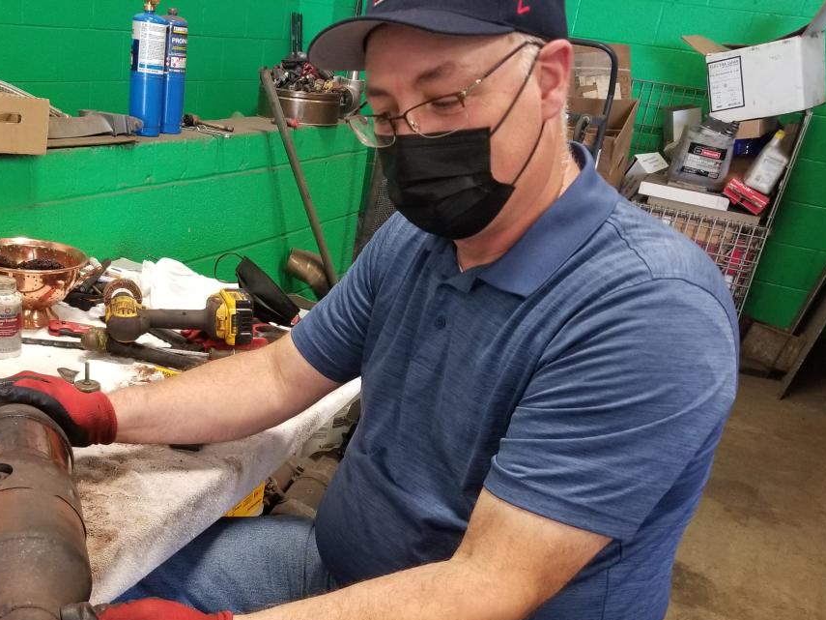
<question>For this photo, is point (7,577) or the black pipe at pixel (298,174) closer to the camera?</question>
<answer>Point (7,577).</answer>
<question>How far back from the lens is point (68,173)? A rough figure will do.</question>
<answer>Roughly 184 centimetres.</answer>
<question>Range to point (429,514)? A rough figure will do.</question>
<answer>Roughly 130 centimetres.</answer>
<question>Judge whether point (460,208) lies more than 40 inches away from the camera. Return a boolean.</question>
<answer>True</answer>
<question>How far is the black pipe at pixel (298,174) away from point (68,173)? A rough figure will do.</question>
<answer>Roughly 63 centimetres.</answer>
